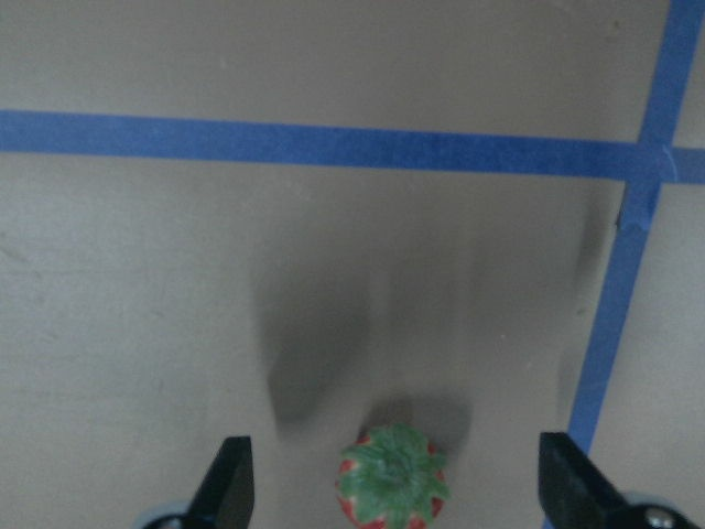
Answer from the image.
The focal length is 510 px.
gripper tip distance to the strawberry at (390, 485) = 19 mm
